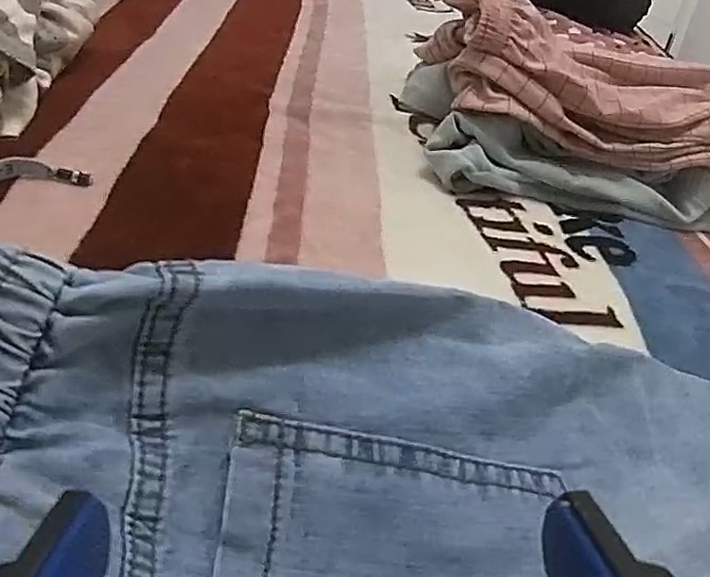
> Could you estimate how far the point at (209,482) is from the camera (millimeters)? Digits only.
168
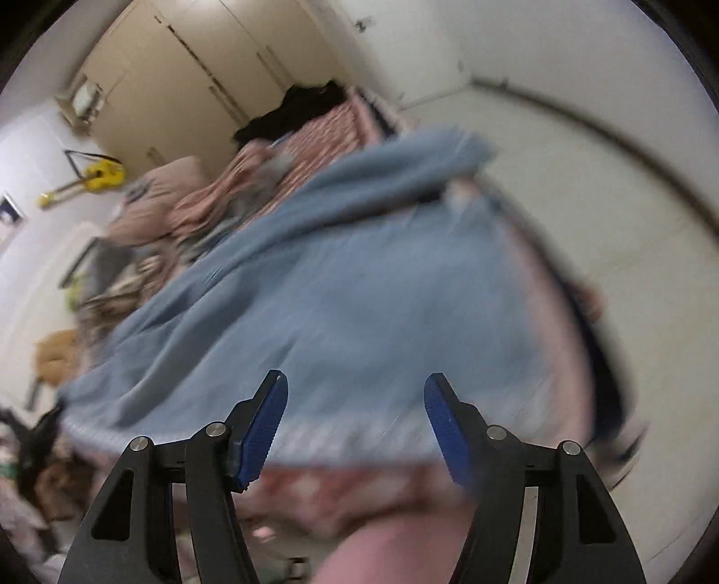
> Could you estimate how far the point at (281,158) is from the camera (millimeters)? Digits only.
503
